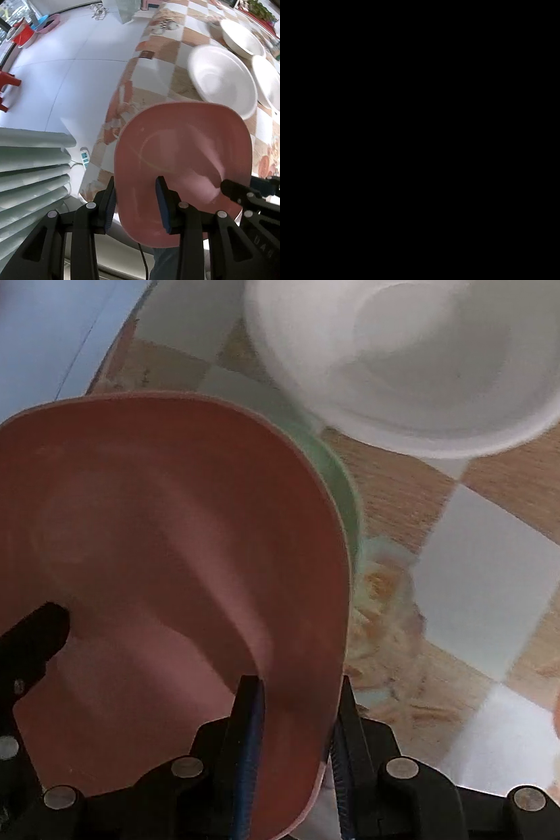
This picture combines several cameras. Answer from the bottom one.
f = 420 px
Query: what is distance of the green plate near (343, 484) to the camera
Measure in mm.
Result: 184 millimetres
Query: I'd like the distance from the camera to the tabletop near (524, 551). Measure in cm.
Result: 16.5 centimetres
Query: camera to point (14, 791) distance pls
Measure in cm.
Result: 7.3 centimetres
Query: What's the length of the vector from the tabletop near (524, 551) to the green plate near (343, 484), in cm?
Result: 8.9 centimetres
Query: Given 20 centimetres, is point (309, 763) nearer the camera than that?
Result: yes
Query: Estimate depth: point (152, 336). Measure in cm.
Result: 20.4 centimetres
